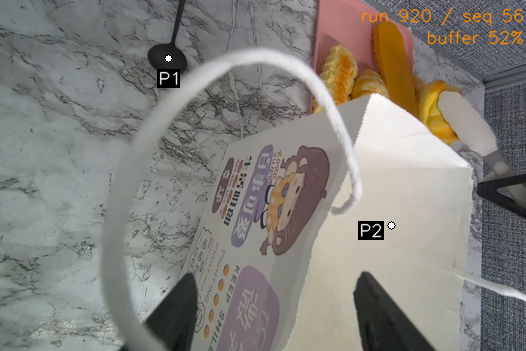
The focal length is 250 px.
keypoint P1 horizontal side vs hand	left
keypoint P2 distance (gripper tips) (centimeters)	15.2
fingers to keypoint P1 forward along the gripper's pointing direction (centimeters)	29.1
